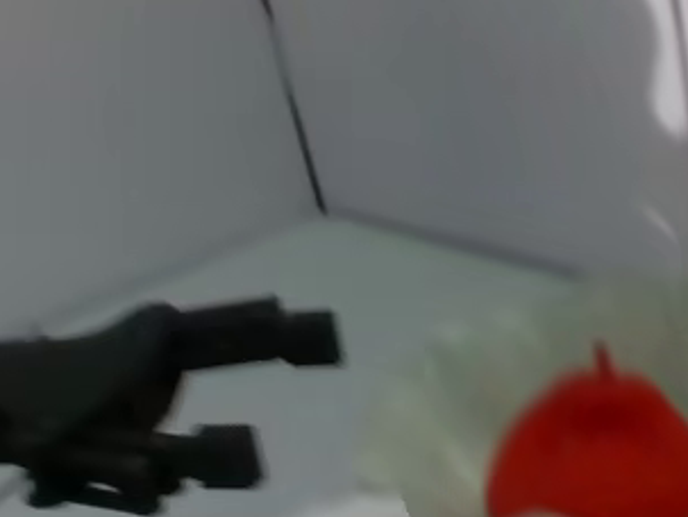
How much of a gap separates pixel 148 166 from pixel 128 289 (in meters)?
0.089

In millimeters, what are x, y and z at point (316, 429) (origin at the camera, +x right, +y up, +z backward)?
(-14, -90, -714)

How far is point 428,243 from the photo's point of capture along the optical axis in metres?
0.926

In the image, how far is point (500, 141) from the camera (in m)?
0.820

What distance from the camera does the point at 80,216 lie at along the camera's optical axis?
0.955 meters

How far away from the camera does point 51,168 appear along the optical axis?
0.936m

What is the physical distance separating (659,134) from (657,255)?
7.3 centimetres

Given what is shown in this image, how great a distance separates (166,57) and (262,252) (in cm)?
15.5

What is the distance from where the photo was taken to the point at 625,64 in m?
0.700

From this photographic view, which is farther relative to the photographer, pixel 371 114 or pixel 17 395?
pixel 371 114

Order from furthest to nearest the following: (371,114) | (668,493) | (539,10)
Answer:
(371,114) > (539,10) > (668,493)

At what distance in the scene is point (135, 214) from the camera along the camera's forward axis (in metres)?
0.976

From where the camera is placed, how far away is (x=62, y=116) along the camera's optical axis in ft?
3.055

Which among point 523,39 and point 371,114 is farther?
point 371,114

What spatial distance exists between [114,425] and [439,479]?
185 millimetres

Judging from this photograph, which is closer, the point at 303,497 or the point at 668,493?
the point at 668,493

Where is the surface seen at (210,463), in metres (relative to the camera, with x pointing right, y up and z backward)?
(-0.042, -0.065, -0.432)

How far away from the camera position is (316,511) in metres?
0.637

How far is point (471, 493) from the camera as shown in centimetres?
59.0

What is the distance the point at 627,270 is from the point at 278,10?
34.8 centimetres

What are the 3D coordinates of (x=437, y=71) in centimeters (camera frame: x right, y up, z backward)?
(5.7, 11.4, -84.4)

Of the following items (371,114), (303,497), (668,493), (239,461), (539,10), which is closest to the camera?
(239,461)

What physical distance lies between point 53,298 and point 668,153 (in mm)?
455
